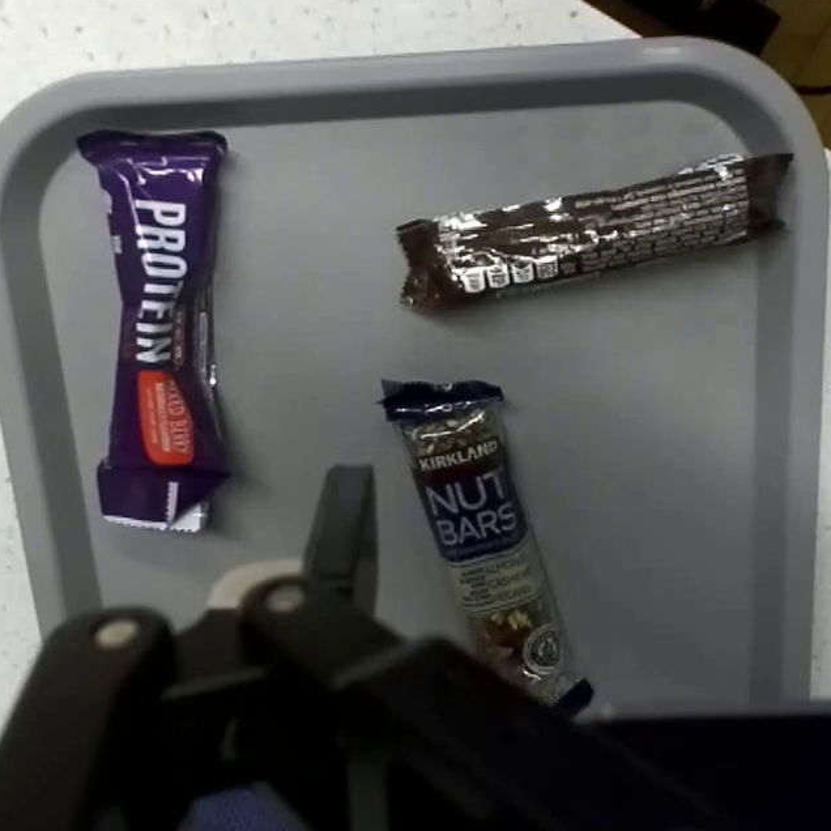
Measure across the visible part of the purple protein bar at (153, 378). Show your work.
Physical span ≈ 14.3 cm
Edge pixels: (152, 135), (154, 528)
Span in the image = √((154 - 152)² + (528 - 135)²) = 393 px
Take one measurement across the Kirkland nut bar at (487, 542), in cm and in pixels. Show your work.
Physical span ≈ 3.7 cm
Edge pixels: (442, 560), (532, 525)
Span in the image = √((532 - 442)² + (560 - 525)²) = 97 px
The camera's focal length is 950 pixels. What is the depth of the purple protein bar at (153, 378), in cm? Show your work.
Distance from the camera = focal length × physical span / span in the image = 950 × 14.3 / 393 = 34.6 cm
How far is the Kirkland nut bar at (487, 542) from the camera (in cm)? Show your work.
Distance from the camera = focal length × physical span / span in the image = 950 × 3.7 / 97 = 36.2 cm
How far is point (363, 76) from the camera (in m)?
0.323
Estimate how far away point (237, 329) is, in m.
0.361
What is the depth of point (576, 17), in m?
0.338
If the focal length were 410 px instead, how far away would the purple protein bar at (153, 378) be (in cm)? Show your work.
Distance from the camera = focal length × physical span / span in the image = 410 × 14.3 / 393 = 14.9 cm
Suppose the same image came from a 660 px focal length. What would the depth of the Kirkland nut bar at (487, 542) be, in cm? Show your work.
Distance from the camera = focal length × physical span / span in the image = 660 × 3.7 / 97 = 25.2 cm
